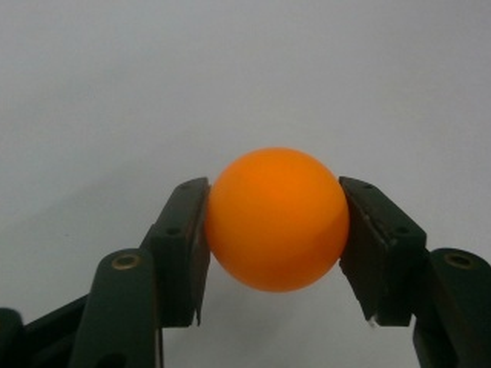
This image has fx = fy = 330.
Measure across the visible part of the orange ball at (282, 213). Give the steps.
True size ~ 3.4 cm
Opposite edges: (227, 269), (327, 169)
Size in the image = sqrt((327 - 227)**2 + (269 - 169)**2) = 141 px
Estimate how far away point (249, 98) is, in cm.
20.4
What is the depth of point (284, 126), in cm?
20.1
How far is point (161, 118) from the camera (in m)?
0.182
